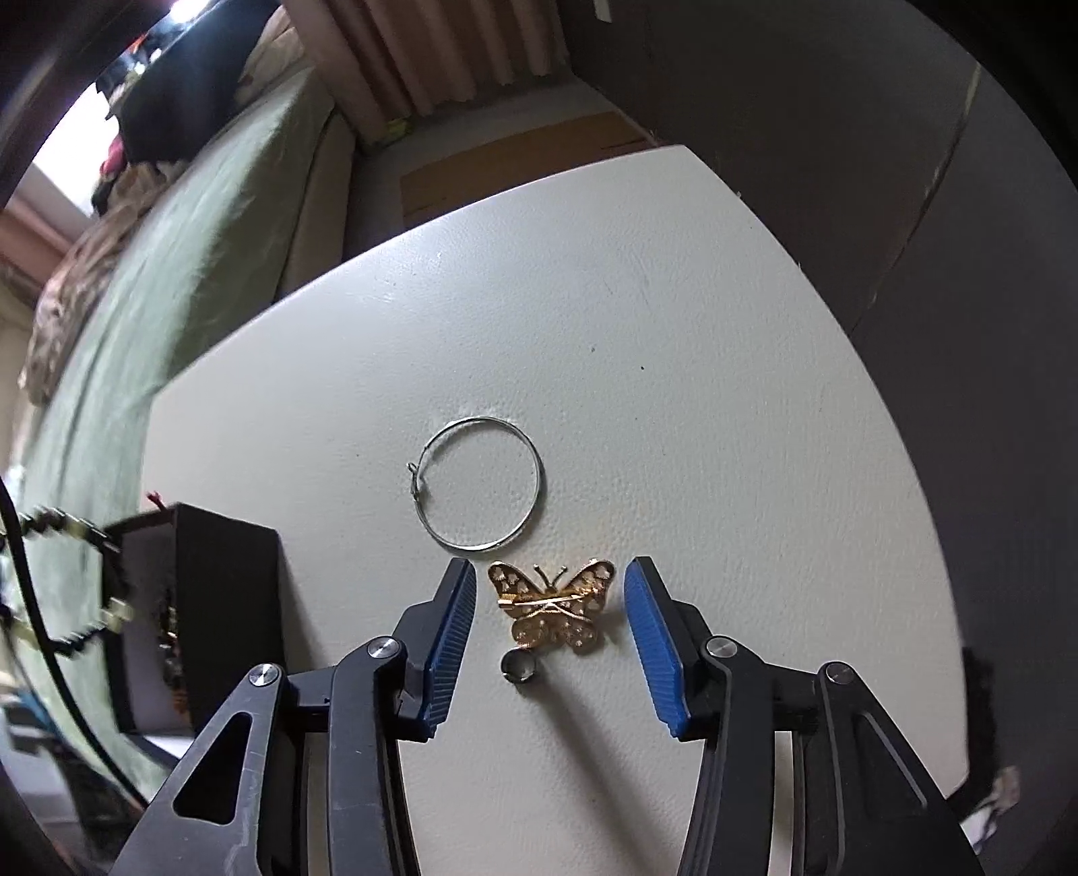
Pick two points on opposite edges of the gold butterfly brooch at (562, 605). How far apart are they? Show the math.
Physical span ≈ 3.4 cm
Edge pixels: (499, 608), (605, 604)
Apparent span = √((605 - 499)² + (608 - 604)²) = 106 px
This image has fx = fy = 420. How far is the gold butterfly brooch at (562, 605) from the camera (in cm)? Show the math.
Depth = focal length · physical span / apparent span = 420 · 3.4 / 106 = 13.5 cm
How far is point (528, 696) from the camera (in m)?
0.123
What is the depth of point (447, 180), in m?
0.915
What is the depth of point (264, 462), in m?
0.177
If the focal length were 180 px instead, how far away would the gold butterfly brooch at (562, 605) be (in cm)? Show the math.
Depth = focal length · physical span / apparent span = 180 · 3.4 / 106 = 5.8 cm
